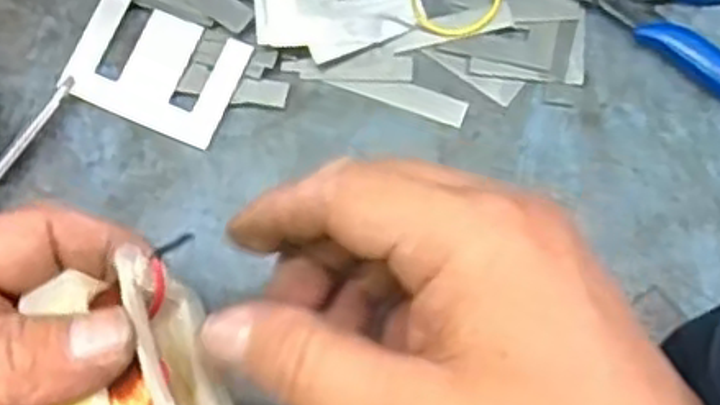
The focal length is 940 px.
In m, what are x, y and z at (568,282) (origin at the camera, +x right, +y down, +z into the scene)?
(0.049, 0.019, 0.223)

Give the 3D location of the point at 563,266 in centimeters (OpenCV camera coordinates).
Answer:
(4.9, 1.5, 22.6)

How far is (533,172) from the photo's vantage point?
1.159ft

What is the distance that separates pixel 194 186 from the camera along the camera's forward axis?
0.353 meters

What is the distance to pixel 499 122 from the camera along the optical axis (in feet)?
1.179

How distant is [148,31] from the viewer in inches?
14.56

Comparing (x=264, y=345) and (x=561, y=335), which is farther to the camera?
(x=264, y=345)

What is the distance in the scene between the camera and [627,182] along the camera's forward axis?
13.81 inches

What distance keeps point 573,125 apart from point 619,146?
19 mm

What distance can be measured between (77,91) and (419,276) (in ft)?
0.629

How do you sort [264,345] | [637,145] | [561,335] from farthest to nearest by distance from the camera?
1. [637,145]
2. [264,345]
3. [561,335]

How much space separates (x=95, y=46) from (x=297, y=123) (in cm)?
8.8

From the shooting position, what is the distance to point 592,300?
225 mm

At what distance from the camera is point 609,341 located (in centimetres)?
22.3

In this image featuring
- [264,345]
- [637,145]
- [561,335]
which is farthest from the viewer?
[637,145]

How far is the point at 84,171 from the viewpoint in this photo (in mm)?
356

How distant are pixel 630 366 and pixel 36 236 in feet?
0.563

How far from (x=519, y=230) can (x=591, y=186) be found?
0.135 metres

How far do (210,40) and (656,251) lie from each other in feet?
0.611

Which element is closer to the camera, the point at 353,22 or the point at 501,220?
the point at 501,220

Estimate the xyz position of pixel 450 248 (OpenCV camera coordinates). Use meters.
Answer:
(0.022, 0.011, 0.228)

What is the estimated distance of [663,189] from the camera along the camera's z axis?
34.9 cm

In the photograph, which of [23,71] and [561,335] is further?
[23,71]
